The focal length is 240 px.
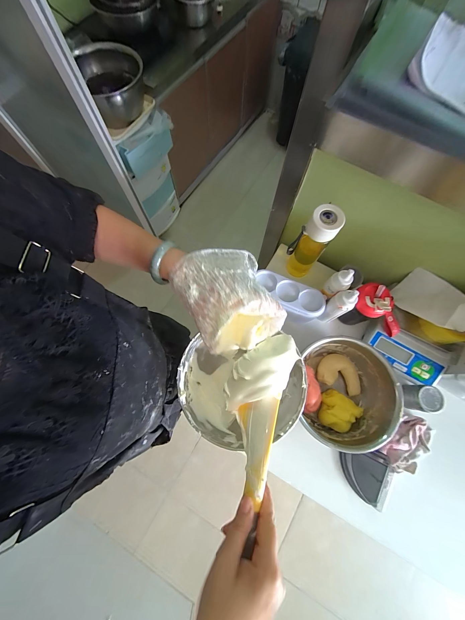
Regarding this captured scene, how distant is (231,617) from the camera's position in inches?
8.06

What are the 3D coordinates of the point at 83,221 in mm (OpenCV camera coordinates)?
(-213, -126, 336)

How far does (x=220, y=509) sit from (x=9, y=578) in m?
0.919

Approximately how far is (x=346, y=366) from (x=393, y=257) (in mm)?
322

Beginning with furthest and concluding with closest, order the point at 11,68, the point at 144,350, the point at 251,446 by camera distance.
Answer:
the point at 11,68
the point at 144,350
the point at 251,446

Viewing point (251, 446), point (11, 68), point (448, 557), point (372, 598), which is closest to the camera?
point (251, 446)

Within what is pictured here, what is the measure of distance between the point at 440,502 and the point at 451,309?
49.1 centimetres

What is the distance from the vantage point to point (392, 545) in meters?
0.554

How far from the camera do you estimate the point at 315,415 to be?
635 millimetres

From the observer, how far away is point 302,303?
639mm

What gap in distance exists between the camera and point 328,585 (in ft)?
3.998

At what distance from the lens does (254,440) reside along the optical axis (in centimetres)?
29.7

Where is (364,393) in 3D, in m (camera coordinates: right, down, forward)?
(0.362, 0.230, 0.648)

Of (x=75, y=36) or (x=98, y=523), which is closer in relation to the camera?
(x=75, y=36)

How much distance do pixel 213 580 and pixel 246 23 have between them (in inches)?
84.05

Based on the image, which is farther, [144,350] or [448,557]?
[448,557]

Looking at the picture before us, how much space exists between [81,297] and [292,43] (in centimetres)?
229.1

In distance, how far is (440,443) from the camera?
0.646 metres

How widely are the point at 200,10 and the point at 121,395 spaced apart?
168.8cm

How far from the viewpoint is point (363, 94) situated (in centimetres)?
29.9

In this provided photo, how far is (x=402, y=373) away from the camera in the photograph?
652 millimetres

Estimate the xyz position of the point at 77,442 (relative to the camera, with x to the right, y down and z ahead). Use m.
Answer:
(-0.143, 0.122, 0.219)

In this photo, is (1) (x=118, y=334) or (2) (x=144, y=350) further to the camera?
(2) (x=144, y=350)
